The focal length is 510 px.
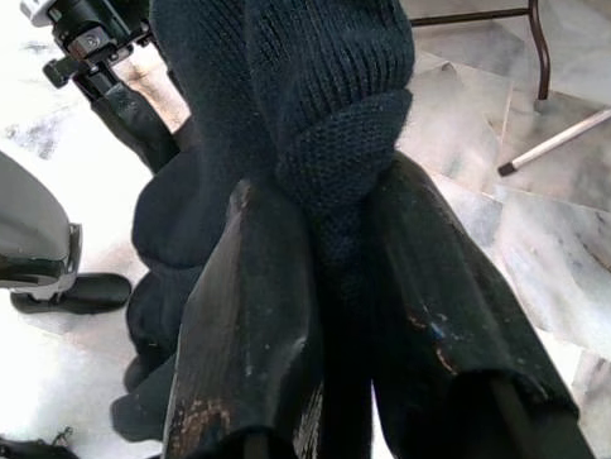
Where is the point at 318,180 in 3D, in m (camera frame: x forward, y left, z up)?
(0.070, -0.002, 0.007)

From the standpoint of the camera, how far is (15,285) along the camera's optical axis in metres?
0.51

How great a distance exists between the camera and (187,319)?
65 millimetres

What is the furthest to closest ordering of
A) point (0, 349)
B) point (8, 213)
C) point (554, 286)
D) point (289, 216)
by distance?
point (554, 286)
point (0, 349)
point (8, 213)
point (289, 216)

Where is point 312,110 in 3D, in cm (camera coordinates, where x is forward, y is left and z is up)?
(7.1, -0.1, 1.7)

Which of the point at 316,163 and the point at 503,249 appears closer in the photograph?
the point at 316,163

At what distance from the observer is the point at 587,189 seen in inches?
44.09

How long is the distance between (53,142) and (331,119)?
3.253 ft

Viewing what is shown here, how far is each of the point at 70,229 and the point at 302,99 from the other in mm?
509

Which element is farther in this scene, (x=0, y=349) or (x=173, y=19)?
(x=0, y=349)

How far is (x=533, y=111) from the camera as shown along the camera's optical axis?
1165 millimetres

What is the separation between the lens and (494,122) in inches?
44.61

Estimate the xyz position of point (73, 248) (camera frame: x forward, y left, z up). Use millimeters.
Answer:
(532, 250, -20)

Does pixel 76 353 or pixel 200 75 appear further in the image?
pixel 76 353

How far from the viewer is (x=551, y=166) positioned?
112.2 cm

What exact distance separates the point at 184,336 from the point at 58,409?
0.83 meters

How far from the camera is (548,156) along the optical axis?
1.13 meters

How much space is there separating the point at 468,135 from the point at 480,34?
11.68 inches

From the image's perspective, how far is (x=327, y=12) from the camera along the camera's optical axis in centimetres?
7.2

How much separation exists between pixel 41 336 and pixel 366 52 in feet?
2.85

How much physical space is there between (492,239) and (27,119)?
3.085 feet

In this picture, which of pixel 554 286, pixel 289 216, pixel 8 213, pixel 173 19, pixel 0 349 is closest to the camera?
pixel 289 216

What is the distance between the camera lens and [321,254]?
70mm
